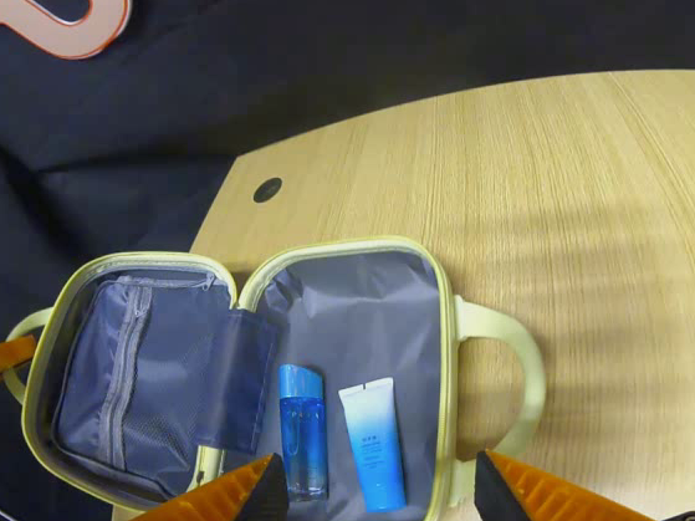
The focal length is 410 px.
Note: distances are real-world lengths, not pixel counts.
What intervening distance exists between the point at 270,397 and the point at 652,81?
66.5 cm

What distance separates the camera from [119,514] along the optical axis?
378mm

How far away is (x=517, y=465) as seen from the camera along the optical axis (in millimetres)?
115

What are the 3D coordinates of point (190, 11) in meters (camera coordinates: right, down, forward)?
(-0.208, -0.375, 0.397)

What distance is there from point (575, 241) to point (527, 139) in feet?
0.583

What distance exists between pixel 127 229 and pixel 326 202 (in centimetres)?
52.2

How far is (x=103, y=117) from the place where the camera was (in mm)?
567

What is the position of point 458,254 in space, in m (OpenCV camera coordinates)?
(0.111, -0.008, 0.393)

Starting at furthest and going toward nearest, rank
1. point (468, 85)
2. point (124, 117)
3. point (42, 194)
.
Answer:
point (42, 194) > point (124, 117) > point (468, 85)

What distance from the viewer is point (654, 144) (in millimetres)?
338

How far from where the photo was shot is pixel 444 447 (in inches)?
8.75

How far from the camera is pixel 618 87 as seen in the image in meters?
0.407

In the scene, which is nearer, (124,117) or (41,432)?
(41,432)

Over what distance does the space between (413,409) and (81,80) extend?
2.319 feet

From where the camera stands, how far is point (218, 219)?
2.139 ft

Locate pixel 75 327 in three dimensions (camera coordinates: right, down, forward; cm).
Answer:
(-34.1, 8.5, 40.8)

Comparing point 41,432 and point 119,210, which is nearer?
point 41,432

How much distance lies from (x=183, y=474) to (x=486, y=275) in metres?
0.371

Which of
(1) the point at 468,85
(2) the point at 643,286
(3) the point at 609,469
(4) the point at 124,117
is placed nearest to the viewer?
(3) the point at 609,469

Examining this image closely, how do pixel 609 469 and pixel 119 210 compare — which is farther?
pixel 119 210

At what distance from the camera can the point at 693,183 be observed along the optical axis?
29.1 cm

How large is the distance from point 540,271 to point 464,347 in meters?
0.106

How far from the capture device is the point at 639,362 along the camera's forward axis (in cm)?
24.3
